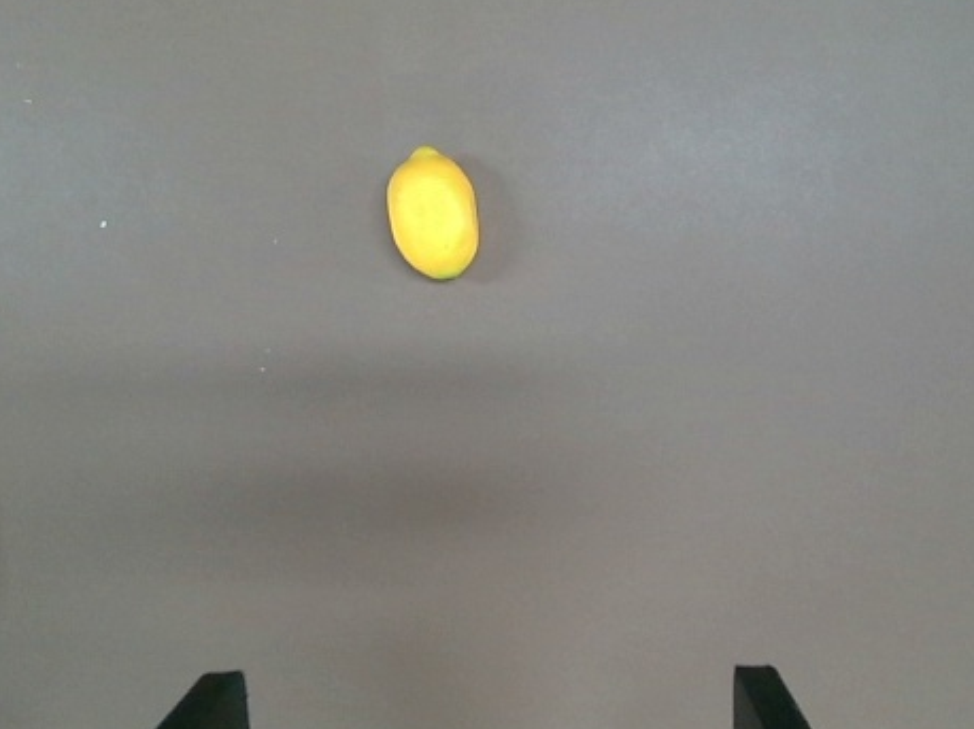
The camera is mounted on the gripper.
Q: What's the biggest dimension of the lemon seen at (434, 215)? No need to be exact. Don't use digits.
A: eighty-seven millimetres
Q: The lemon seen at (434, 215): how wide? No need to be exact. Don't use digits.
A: fifty-eight millimetres
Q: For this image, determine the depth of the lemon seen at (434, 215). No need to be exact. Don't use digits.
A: five hundred fifty-three millimetres
